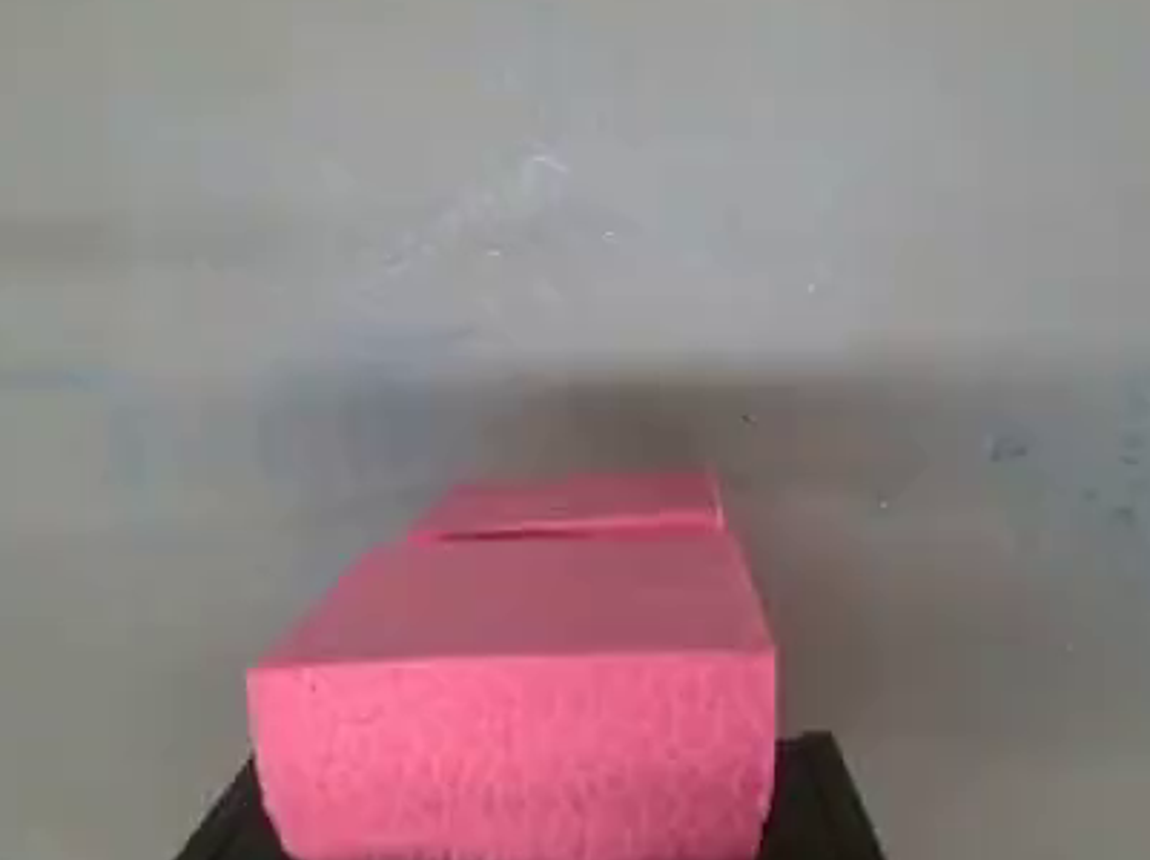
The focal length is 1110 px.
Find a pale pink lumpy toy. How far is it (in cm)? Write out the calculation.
Position in the image: (514, 723)
Endpoints: (265, 789), (770, 789)
Apparent size = 770 - 265 = 505 px
Physical size: about 5.3 cm
Distance from the camera = focal length * physical size / apparent size = 1110 * 5.3 / 505 = 11.6 cm
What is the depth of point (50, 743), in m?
0.280
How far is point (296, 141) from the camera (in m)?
0.262
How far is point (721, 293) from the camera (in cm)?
26.4
